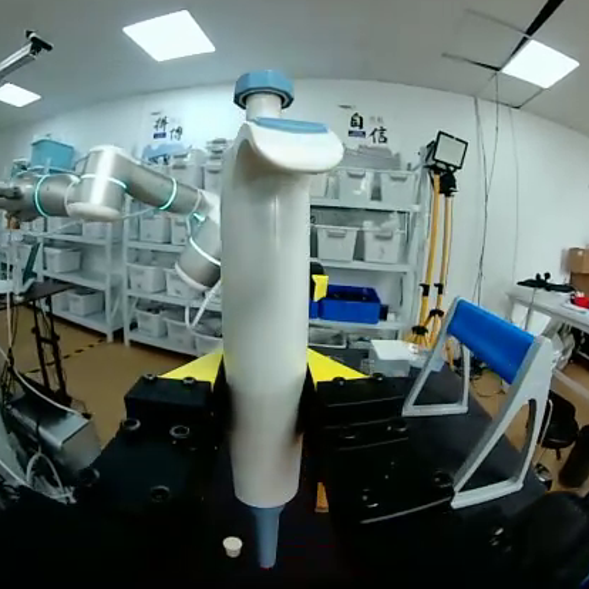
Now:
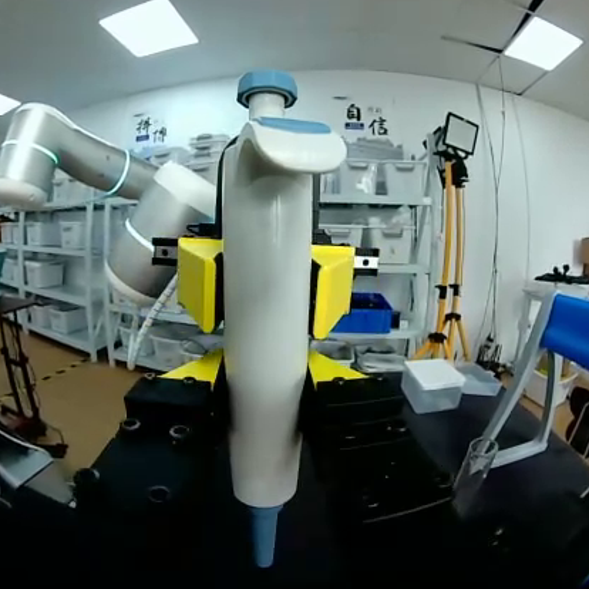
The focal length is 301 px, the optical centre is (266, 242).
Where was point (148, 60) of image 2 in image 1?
[166, 64]
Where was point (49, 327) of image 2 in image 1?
[67, 310]
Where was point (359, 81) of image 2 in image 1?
[361, 91]
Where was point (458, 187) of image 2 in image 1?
[448, 196]
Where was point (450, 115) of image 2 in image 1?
[440, 134]
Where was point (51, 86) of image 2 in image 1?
[74, 84]
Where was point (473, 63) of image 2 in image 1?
[472, 77]
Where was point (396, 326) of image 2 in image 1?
[383, 318]
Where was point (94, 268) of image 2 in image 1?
[112, 256]
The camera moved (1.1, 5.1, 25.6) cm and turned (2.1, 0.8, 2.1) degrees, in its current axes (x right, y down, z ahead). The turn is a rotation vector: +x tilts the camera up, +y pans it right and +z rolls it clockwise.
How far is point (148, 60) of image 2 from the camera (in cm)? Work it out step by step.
In image 1: (166, 64)
Lens distortion: too large to triangulate
Estimated depth ≈ 214.9 cm
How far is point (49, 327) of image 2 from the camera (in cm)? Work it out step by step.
In image 1: (67, 310)
Lens distortion: too large to triangulate
Estimated depth ≈ 238.2 cm
